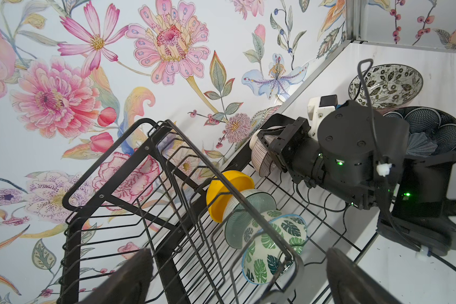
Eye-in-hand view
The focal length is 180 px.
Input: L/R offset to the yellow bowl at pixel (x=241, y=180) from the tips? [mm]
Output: 7 millimetres right
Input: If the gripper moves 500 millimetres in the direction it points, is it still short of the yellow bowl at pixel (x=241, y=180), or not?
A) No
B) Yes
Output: A
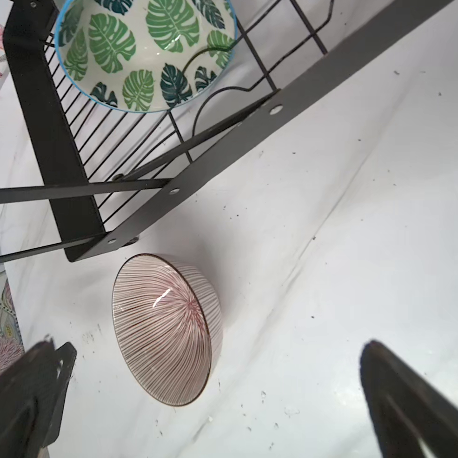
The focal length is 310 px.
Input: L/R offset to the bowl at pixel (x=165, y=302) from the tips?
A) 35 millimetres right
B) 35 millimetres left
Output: B
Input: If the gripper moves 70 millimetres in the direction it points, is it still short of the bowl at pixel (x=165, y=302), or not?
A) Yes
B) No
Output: A
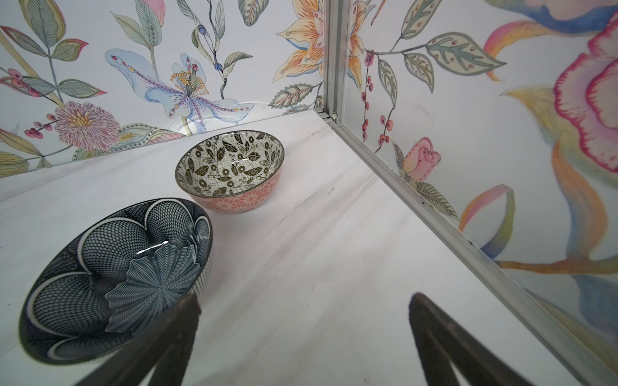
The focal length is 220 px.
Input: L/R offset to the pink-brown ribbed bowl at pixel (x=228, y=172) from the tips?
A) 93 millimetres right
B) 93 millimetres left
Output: B
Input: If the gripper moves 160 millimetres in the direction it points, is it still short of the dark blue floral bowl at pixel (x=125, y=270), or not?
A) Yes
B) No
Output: B
